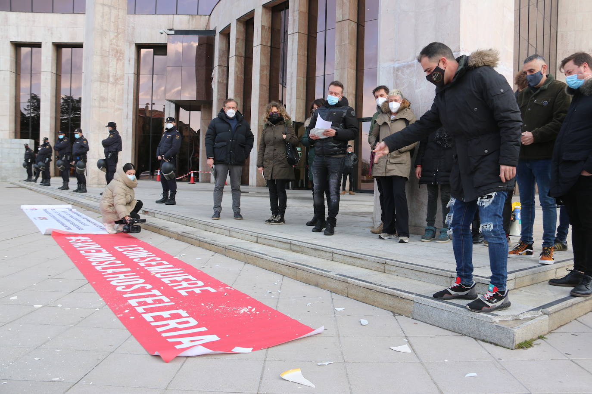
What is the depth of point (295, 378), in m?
2.38
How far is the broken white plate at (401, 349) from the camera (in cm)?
278.5
